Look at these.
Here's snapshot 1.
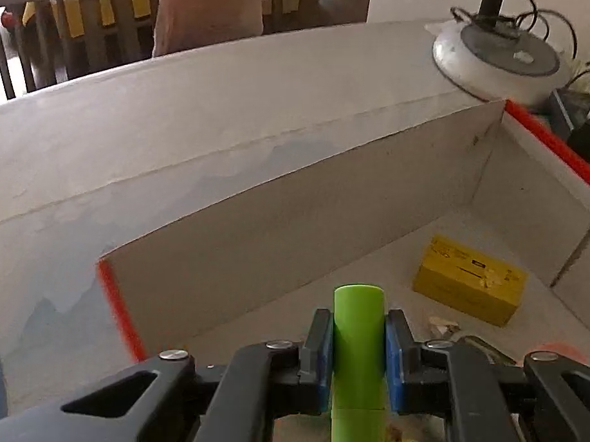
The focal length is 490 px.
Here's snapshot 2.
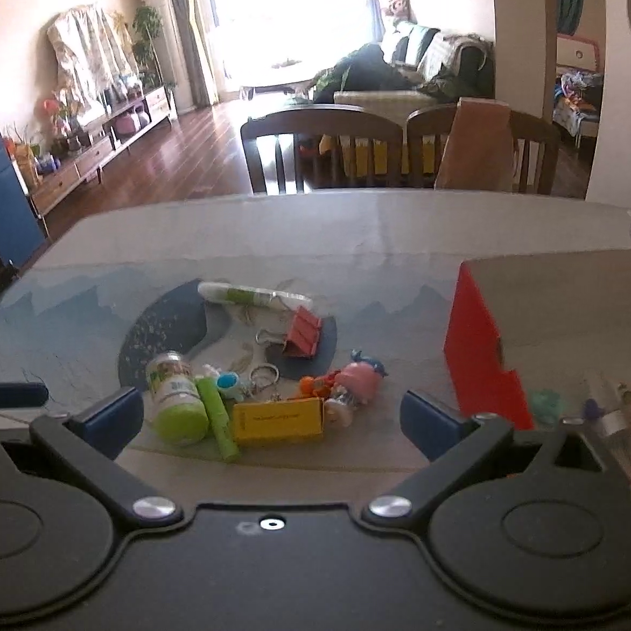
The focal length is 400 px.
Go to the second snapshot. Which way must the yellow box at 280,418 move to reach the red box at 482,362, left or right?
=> right
